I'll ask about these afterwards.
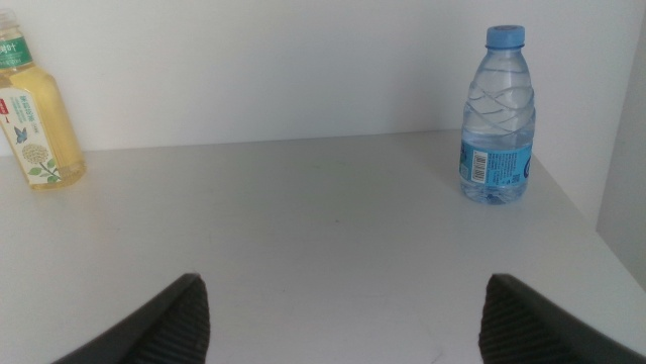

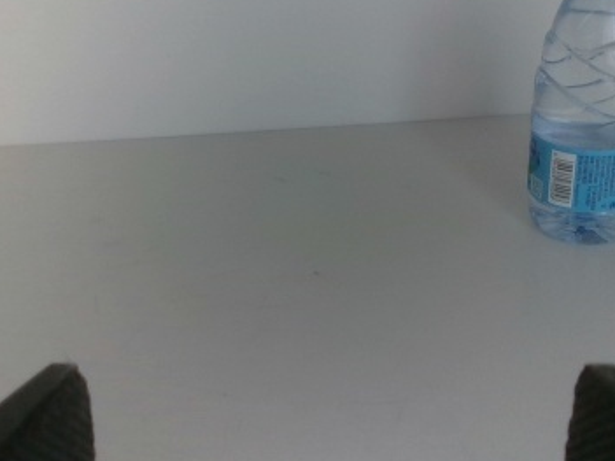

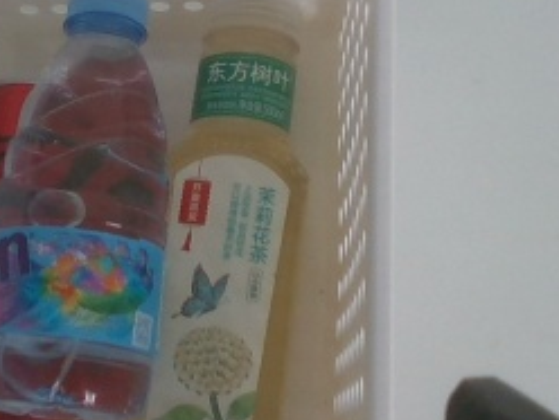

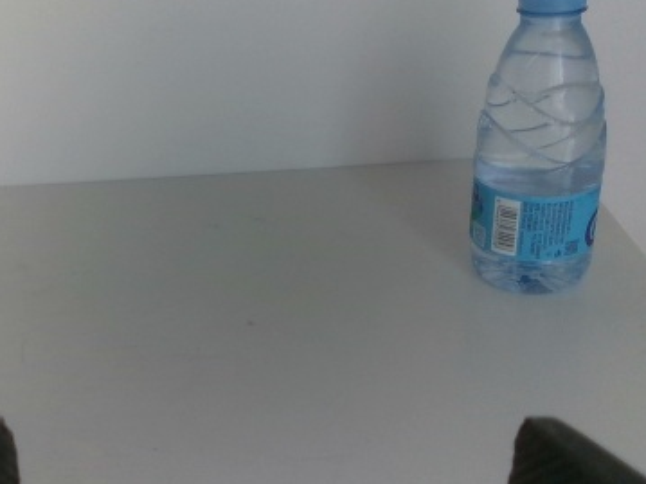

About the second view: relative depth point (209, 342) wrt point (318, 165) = -184 mm
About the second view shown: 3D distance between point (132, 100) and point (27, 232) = 161 mm
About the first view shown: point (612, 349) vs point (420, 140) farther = Point (420, 140)
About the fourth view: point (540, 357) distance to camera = 419 mm
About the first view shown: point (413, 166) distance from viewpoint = 550 mm
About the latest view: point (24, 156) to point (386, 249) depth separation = 94 mm
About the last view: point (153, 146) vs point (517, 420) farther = Point (153, 146)
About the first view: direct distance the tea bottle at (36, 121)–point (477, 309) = 519 mm
